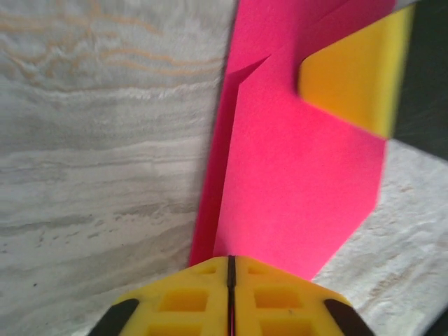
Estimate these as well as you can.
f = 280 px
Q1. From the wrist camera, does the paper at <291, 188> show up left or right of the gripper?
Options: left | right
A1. right

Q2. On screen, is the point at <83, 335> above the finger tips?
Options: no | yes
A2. no

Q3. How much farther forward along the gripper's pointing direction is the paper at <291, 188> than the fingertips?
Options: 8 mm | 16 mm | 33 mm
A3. 33 mm

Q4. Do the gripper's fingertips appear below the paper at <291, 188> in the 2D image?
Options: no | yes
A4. yes

